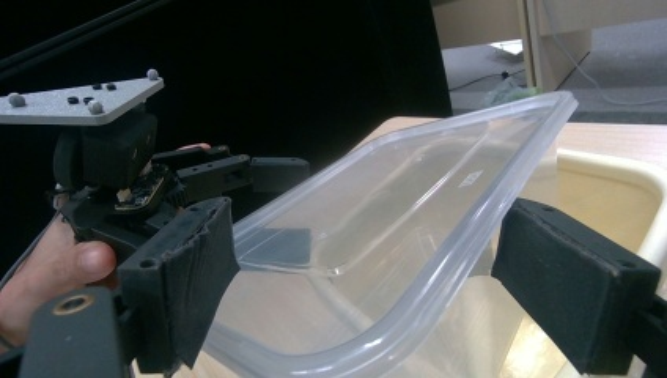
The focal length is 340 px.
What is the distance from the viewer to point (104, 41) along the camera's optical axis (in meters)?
0.86

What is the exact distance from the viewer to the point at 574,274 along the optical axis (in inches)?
2.67

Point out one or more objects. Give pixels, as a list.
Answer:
- clear rectangular lid (408, 213)

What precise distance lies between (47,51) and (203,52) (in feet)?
1.19

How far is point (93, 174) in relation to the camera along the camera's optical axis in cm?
17.6

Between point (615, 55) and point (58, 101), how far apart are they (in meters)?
2.36

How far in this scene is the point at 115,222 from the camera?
18.1 centimetres

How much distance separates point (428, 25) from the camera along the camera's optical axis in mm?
1319

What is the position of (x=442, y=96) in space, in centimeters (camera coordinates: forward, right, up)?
(146.2, 47.1, 39.3)

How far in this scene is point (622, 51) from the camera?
5.829ft

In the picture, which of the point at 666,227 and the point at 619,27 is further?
the point at 619,27

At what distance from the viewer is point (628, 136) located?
399 millimetres

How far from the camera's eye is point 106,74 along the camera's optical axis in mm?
872

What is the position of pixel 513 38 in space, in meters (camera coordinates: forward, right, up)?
(1.569, 0.835, 0.693)

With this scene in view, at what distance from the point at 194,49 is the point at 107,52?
0.710 ft

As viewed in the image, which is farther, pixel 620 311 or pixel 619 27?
pixel 619 27

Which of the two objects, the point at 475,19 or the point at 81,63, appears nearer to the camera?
the point at 81,63

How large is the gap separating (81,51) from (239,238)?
3.084 feet
